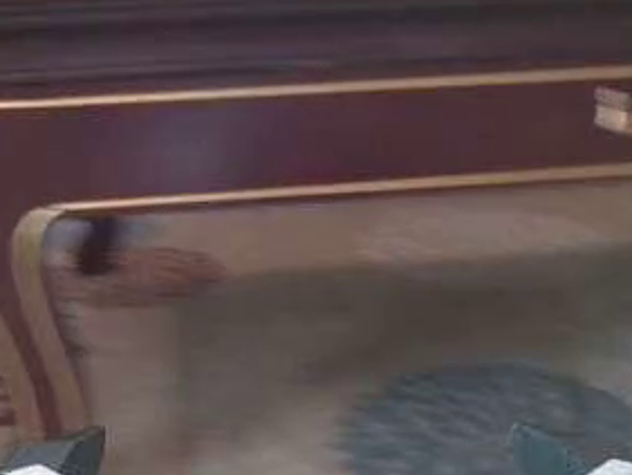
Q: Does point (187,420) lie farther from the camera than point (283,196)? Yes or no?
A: Yes.
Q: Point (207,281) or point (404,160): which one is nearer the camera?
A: Pretty sure it's point (404,160).
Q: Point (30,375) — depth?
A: Its depth is about 80.3 centimetres.
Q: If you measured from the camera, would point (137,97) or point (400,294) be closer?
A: It looks like point (137,97) is nearer.
